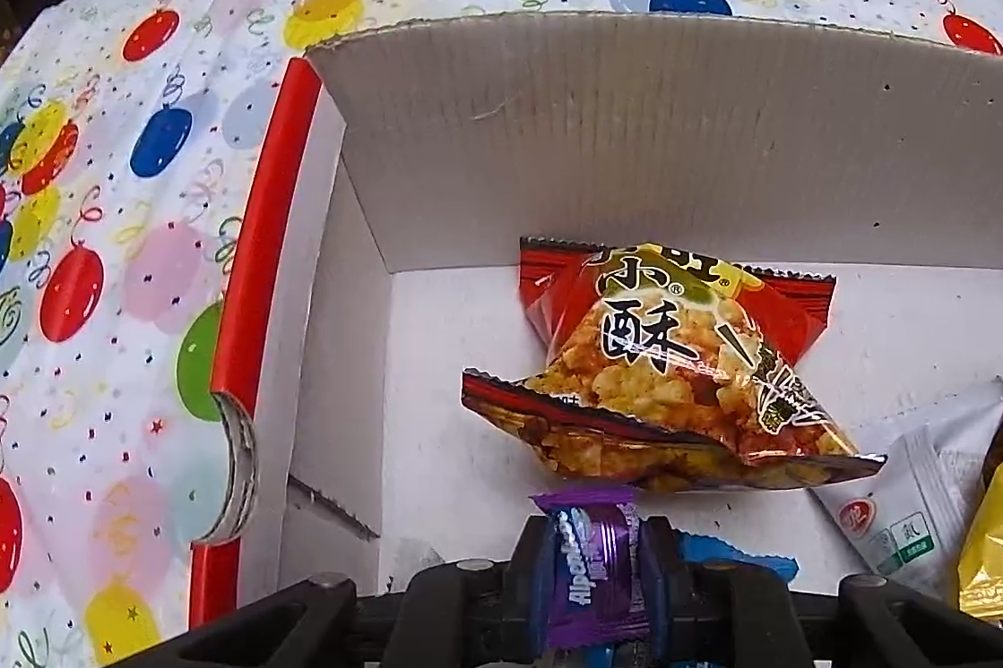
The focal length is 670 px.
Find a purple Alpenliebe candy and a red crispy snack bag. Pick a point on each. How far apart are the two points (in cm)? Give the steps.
Purple Alpenliebe candy: at (596, 606), depth ≈ 13.9 cm
Red crispy snack bag: at (671, 384), depth ≈ 15.3 cm
Difference across the image ≈ 5.1 cm
Depth difference = 15.3 − 13.9 = 1.4 cm
Total distance = √(difference across the image² + depth difference²) = √(5.1² + 1.4²) = 5.3 cm
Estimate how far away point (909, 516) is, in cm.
17.1
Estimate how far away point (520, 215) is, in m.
0.209
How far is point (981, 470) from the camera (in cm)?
16.9
